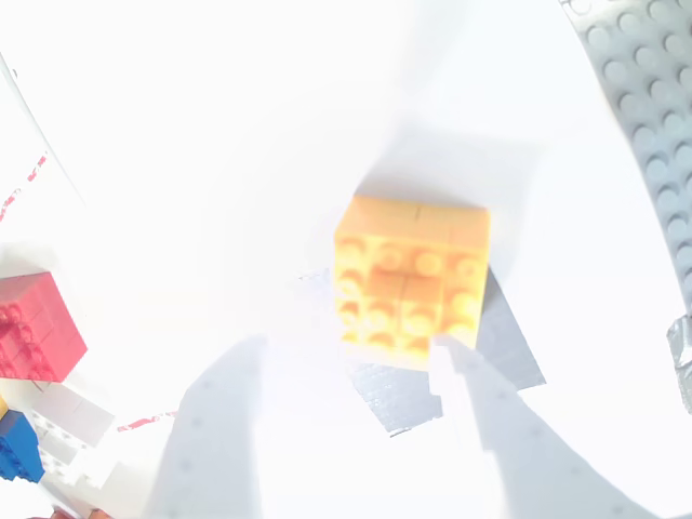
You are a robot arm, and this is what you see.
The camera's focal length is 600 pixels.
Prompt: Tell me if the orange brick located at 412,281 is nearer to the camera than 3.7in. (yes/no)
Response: no

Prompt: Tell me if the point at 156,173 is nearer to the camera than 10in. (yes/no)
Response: yes

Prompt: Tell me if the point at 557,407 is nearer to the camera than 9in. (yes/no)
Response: yes

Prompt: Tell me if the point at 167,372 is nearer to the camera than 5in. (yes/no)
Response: no

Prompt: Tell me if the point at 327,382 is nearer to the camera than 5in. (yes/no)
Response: no

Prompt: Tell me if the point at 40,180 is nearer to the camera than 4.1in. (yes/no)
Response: no

